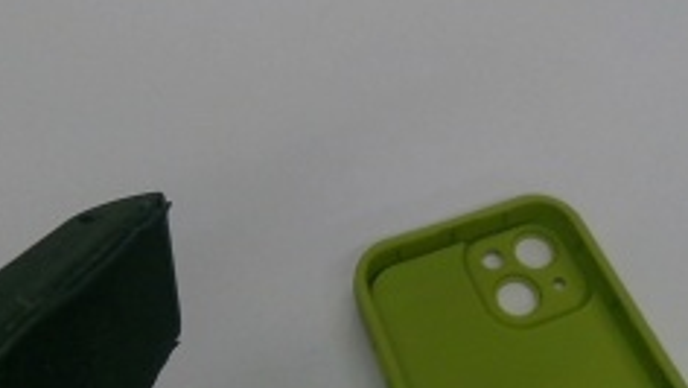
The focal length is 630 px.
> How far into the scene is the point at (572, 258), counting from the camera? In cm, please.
Roughly 20 cm.
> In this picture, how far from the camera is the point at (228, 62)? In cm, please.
Roughly 26 cm.
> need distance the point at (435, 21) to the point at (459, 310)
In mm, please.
Roughly 138 mm.
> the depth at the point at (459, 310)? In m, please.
Roughly 0.19 m.
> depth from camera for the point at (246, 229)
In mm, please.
Roughly 216 mm.
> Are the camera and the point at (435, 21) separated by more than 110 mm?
Yes.
